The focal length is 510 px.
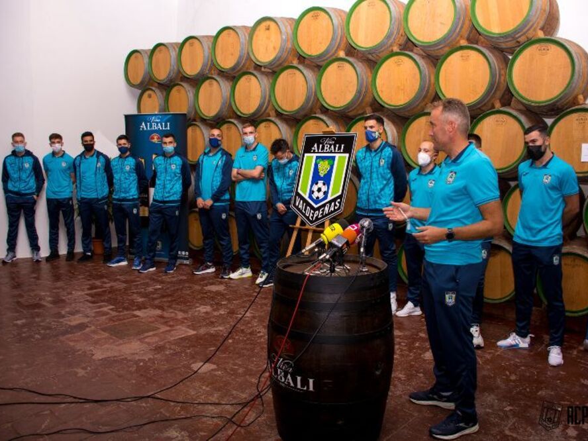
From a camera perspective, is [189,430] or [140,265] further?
[140,265]

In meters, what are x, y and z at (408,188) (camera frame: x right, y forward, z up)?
(1.21, 5.37, 0.34)

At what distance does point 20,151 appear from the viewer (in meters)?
7.41

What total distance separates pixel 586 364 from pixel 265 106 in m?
4.64

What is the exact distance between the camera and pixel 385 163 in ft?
16.8

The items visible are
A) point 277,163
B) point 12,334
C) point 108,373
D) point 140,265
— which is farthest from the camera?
point 140,265

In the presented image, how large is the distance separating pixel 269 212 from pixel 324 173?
1.85 m

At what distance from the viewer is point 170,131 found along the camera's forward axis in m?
7.14

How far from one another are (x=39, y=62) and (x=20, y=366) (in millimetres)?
5792

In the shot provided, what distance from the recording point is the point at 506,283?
15.4 feet

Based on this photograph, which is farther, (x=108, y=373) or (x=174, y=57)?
(x=174, y=57)

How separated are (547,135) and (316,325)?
280cm

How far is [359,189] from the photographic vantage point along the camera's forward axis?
531cm

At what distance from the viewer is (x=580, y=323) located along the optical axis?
4.44m

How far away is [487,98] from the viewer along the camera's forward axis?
476 centimetres

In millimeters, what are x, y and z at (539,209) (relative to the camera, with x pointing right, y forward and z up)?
(1889, 3877, 84)

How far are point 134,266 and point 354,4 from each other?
4.39 metres

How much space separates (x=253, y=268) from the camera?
6943 mm

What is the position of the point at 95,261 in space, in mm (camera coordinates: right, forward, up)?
(-2923, 7559, -599)

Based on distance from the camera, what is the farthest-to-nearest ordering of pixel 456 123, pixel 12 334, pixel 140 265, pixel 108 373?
pixel 140 265, pixel 12 334, pixel 108 373, pixel 456 123

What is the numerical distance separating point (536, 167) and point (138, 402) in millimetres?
3320

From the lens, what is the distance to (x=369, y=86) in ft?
18.8
